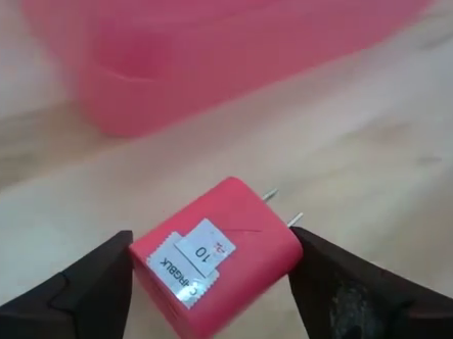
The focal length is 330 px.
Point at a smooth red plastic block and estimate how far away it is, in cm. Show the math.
Pixel: (266, 255)
Edges: (181, 210), (250, 303)
Size in pixels = √((250 - 181)² + (303 - 210)²) = 116 px
True size ≈ 2.9 cm
Depth = focal length · true size / size in pixels = 330 · 2.9 / 116 = 8.2 cm
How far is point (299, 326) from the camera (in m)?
0.133
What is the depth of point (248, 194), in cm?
8.9
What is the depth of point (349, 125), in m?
0.187
